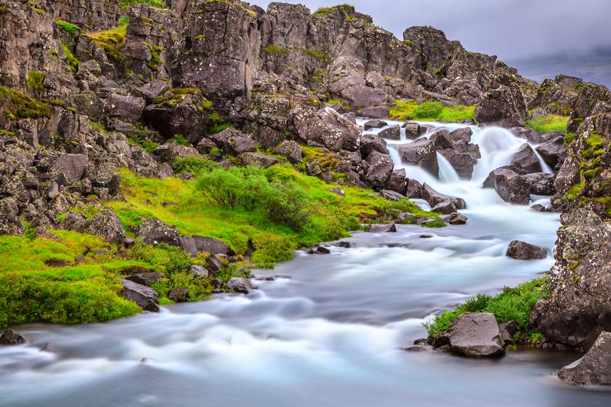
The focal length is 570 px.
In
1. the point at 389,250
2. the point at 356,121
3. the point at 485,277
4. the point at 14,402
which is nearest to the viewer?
the point at 14,402

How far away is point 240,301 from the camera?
19911 mm

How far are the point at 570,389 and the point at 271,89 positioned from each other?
40877mm

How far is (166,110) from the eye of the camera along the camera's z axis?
4135 cm

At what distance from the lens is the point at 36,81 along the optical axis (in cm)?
3006

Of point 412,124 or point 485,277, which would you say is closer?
point 485,277

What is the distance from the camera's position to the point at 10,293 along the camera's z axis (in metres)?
17.2

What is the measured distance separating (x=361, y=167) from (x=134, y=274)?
2513 cm

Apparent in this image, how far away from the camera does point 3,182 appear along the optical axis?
21.6 m

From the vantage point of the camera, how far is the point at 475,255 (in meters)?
25.9

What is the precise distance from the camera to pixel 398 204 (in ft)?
121

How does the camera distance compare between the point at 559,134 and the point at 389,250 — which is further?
the point at 559,134

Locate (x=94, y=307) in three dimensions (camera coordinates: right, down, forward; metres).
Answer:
(-6.31, 3.11, 17.52)

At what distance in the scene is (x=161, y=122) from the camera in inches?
1640

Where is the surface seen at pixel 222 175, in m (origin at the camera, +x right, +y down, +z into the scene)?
(-4.19, -1.44, 29.24)

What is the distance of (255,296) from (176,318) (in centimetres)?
342

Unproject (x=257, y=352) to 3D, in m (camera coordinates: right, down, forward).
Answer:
(-1.31, 4.13, 16.01)

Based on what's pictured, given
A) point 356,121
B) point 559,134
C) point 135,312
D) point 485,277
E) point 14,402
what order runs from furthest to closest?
point 356,121 → point 559,134 → point 485,277 → point 135,312 → point 14,402

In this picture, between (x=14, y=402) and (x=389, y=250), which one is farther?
(x=389, y=250)

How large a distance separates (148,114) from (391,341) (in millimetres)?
30413

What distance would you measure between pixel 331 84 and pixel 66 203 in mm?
56056

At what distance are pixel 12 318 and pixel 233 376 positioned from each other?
725 centimetres

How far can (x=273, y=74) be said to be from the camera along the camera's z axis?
229 ft
